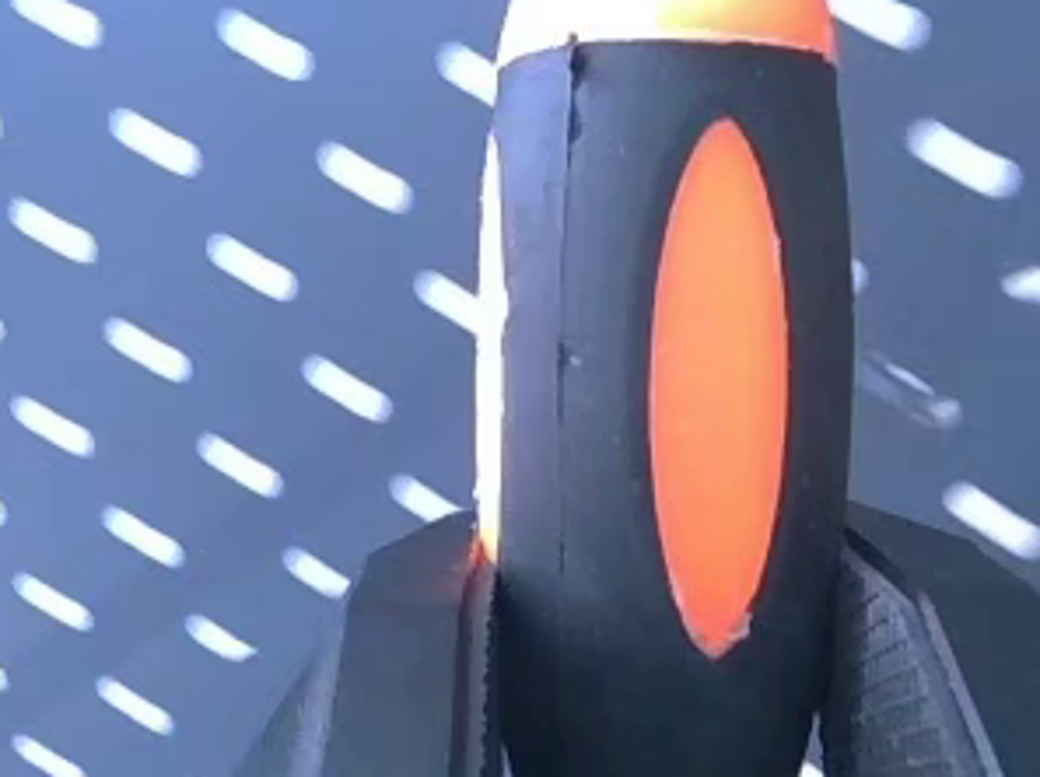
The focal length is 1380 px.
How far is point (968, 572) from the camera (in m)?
0.08
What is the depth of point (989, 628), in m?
0.07
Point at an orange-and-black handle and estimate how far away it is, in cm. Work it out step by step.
Location: (663, 222)
Endpoints: (498, 574), (835, 574)
Size in pixels = 835 - 498 = 337 px
True size: about 2.1 cm
Distance from the camera = focal length * true size / size in pixels = 1380 * 2.1 / 337 = 8.6 cm
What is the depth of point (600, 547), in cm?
8.0
